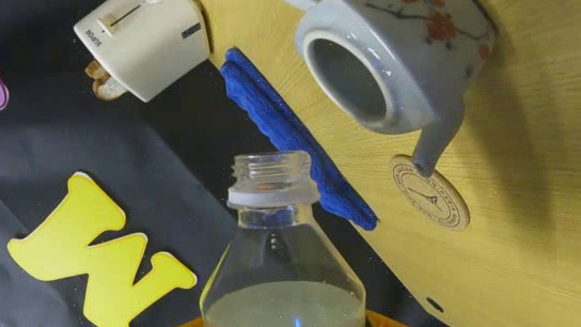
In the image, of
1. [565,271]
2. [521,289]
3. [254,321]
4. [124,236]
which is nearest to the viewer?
[254,321]

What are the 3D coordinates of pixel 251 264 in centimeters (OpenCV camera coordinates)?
(-1.2, 3.6, 10.2)

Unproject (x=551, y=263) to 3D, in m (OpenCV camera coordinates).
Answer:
(0.196, 0.081, 0.190)

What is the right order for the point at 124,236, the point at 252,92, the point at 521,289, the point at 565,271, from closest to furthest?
the point at 565,271
the point at 521,289
the point at 252,92
the point at 124,236

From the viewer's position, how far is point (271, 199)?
101 millimetres

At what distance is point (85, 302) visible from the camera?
0.553 meters

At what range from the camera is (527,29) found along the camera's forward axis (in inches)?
4.02

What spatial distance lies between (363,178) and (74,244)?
53.8 cm

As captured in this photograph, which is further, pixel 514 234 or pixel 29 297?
pixel 29 297

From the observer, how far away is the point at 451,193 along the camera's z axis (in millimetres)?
257

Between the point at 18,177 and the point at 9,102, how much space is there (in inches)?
6.70

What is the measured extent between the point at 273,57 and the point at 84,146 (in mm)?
403

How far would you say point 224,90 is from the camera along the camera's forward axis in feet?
1.934

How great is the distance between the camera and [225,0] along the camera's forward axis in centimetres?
32.6

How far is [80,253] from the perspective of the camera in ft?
1.781

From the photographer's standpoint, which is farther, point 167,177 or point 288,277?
point 167,177

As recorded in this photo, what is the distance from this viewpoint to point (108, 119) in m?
0.538

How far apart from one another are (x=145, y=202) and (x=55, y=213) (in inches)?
7.52

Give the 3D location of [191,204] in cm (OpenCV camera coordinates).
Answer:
(-17.5, 8.2, 58.4)

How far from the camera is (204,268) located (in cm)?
60.2

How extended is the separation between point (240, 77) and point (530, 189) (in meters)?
0.368

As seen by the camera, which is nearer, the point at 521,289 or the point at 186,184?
the point at 521,289
